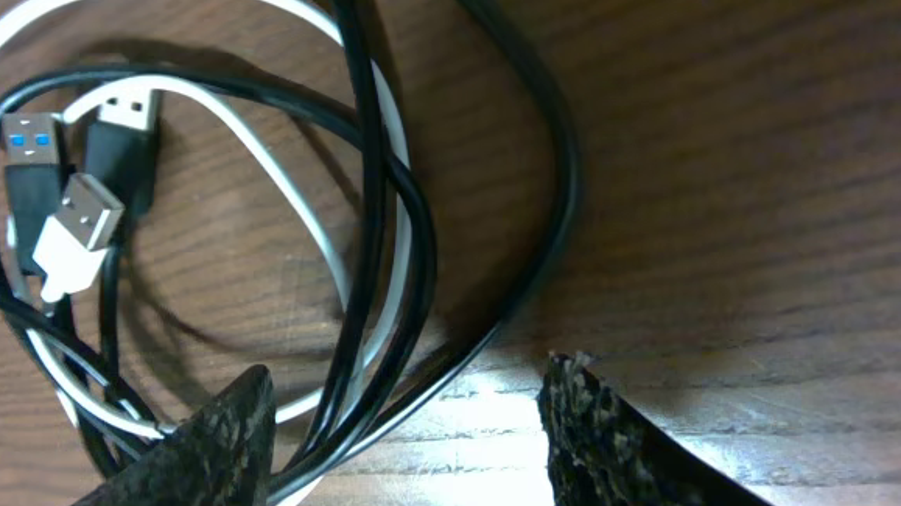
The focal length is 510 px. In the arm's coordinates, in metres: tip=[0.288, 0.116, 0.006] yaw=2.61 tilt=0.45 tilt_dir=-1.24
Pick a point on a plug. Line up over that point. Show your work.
Plug: at (80, 228)
Spot straight below the gripper: (422, 383)
Error right in the picture ≈ -0.070 m
Error up in the picture ≈ 0.033 m
Picture right, in the arm's axes = (cos(yaw), sin(yaw)) = (cos(2.61), sin(2.61)) = (-0.862, 0.507)
Picture up, in the arm's axes = (-sin(yaw), cos(yaw)) = (-0.507, -0.862)
Move = error right × picture right + error up × picture up = -0.070 × (-0.862, 0.507) + 0.033 × (-0.507, -0.862) = (0.044, -0.064) m
Target = tip + move = (0.288, 0.116) + (0.044, -0.064) = (0.332, 0.052) m
Length of the move = √(0.044² + (-0.064)²) = 0.078 m
Lined up before moving (within 0.02 m)? 0.078 ≥ 0.02, so no
